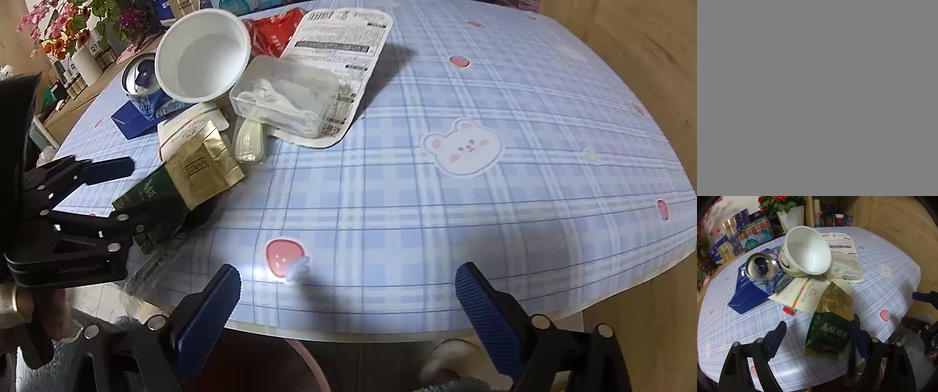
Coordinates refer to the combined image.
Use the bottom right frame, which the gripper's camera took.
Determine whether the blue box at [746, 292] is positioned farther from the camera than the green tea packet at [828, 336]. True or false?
True.
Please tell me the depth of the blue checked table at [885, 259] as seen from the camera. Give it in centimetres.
24.9 centimetres.
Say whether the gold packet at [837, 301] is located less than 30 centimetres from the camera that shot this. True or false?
True.
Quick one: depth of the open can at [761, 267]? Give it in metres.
0.117 metres.
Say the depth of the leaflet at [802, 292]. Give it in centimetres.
14.8 centimetres.
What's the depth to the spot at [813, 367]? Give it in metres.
0.104 metres.
